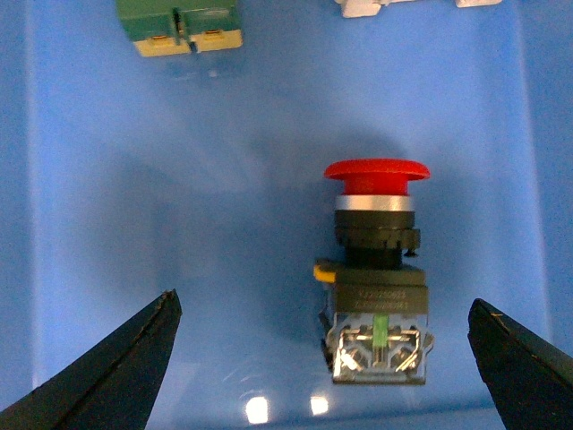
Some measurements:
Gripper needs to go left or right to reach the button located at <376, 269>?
Right.
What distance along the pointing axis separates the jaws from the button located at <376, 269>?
1.8 cm.
